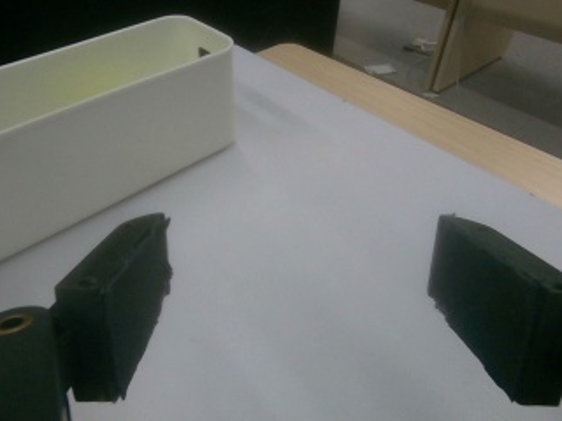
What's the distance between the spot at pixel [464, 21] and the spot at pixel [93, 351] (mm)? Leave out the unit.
1833
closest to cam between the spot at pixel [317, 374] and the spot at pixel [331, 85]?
spot at pixel [317, 374]
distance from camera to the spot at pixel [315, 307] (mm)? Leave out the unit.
246
